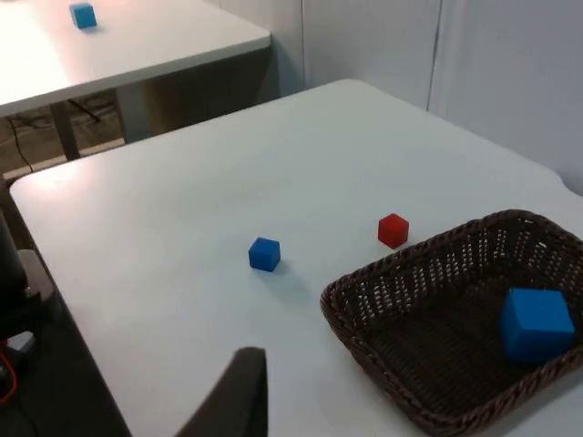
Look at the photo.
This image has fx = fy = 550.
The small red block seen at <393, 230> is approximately thirty-nine millimetres in width.
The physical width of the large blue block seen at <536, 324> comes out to seventy millimetres.
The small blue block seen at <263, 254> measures forty-one millimetres across.
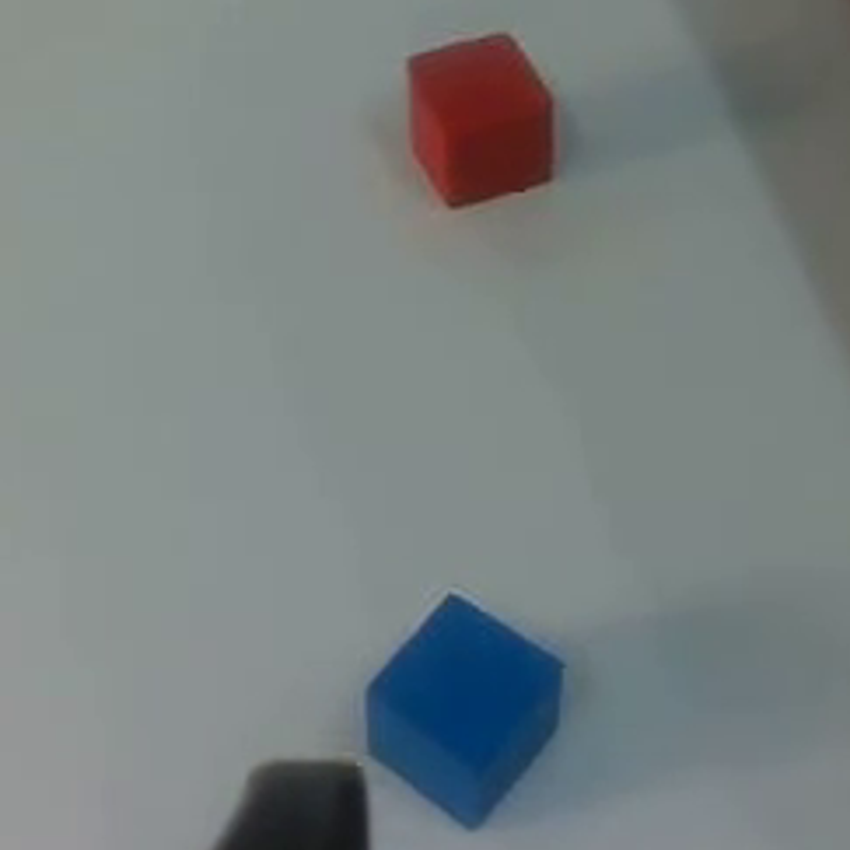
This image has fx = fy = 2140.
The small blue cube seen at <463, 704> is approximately thirty-five millimetres in width.
